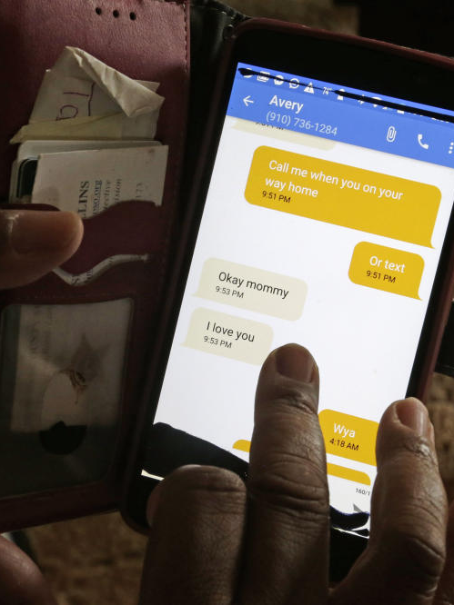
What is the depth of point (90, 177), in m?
0.38
